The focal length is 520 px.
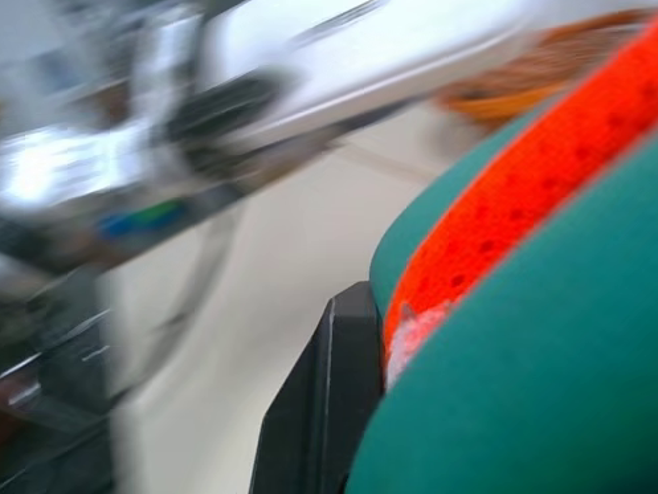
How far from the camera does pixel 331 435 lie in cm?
6.1

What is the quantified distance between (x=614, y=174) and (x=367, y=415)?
0.039 metres

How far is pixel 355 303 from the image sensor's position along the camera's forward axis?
79 millimetres

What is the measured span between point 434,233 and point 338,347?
2.0 centimetres

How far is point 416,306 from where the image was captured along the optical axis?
0.210ft

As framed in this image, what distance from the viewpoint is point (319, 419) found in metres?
0.062

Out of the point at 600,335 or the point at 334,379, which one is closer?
the point at 600,335

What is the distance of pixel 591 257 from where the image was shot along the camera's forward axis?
4.8cm

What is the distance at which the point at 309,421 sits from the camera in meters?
0.063

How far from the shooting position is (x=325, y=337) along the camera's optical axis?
72mm

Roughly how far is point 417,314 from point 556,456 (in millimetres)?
23

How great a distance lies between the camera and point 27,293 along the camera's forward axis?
313 millimetres

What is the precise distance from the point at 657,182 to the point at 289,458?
4.9 centimetres

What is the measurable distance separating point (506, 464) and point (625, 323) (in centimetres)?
1.7

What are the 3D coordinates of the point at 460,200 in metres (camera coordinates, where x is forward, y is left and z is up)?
(0.064, -0.016, 0.006)

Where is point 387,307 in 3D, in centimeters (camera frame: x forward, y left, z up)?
(7.2, -0.8, -0.8)

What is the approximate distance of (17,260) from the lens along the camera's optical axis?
11.98 inches

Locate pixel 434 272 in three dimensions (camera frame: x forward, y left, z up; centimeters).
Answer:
(6.4, -1.3, -0.3)

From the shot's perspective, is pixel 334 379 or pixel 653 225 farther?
pixel 334 379
